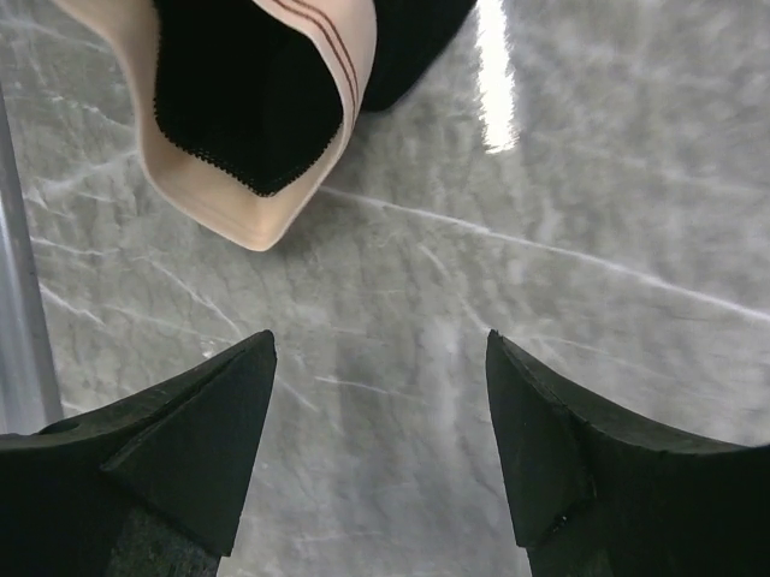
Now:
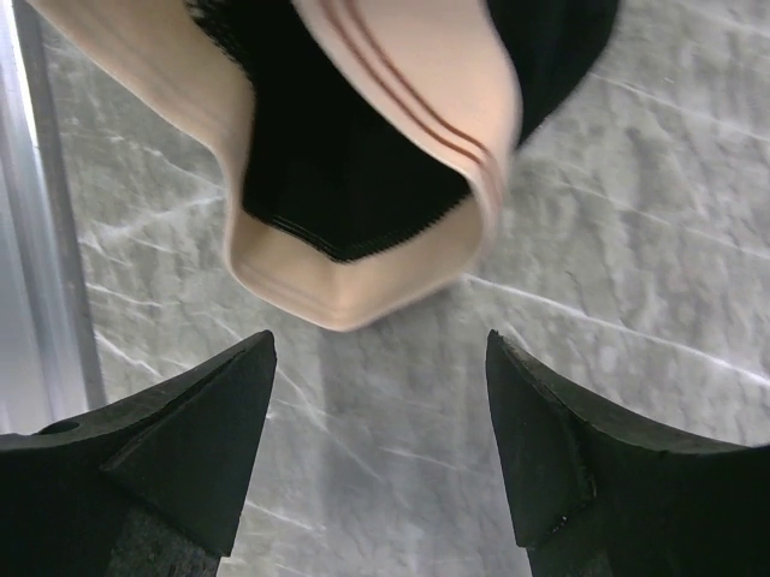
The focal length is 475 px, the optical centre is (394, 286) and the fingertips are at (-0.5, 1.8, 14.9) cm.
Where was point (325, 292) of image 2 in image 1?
[248, 219]
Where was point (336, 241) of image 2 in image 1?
[258, 176]
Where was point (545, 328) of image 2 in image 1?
[456, 247]
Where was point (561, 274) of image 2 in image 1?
[465, 195]
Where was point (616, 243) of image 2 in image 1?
[511, 162]
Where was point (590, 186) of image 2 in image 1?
[482, 113]
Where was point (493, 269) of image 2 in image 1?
[404, 195]
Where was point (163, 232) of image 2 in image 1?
[102, 183]
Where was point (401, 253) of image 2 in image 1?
[311, 173]
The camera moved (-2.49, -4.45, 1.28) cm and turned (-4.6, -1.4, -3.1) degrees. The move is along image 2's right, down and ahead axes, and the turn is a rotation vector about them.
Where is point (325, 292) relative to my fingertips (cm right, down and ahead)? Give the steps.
Match in image 1: (248, 219)
Lens distortion: small
Corrected for the turn = (248, 219) rotated by (4.6, 1.4, 3.1) degrees = (263, 173)
Shift in y = 173 − 292 = -119 px
Pixels from centre = 173 − 286 = -113 px
Depth = (focal length × move down − pixels from centre × move ahead) ÷ shift = (475 × (-4.45) − (-113) × 1.28) ÷ (-119) = (-2113.75 − (-144.64)) ÷ (-119) = -1969.11 ÷ (-119) = 16.5 cm
Right of the camera = (x − centre x) × depth ÷ focal length = (325 − 394) × 16.5 ÷ 475 = -2.4 cm
Down from the camera = (y − centre y) × depth ÷ focal length = (292 − 286) × 16.5 ÷ 475 = 0.2 cm
Offset = (right, down, depth) − fingertips = (-2.4, 0.2, 16.5) − (-0.5, 1.8, 14.9) = (-1.9, -1.6, 1.6) cm
Would the fingertips close on that exact spot? no
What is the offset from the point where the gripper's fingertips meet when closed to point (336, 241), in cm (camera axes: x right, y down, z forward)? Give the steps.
Match in image 1: (258, 176)
Lens distortion: small
Corrected for the turn = (258, 176) rotated by (4.6, 1.4, 3.1) degrees = (275, 129)
Shift in y = 129 − 241 = -112 px
Pixels from centre = 129 − 286 = -157 px
Depth = (focal length × move down − pixels from centre × move ahead) ÷ shift = (475 × (-4.45) − (-157) × 1.28) ÷ (-112) = (-2113.75 − (-200.96)) ÷ (-112) = -1912.79 ÷ (-112) = 17.1 cm
Right of the camera = (x − centre x) × depth ÷ focal length = (336 − 394) × 17.1 ÷ 475 = -2.1 cm
Down from the camera = (y − centre y) × depth ÷ focal length = (241 − 286) × 17.1 ÷ 475 = -1.6 cm
Offset = (right, down, depth) − fingertips = (-2.1, -1.6, 17.1) − (-0.5, 1.8, 14.9) = (-1.6, -3.4, 2.2) cm
Would the fingertips close on that exact spot? no
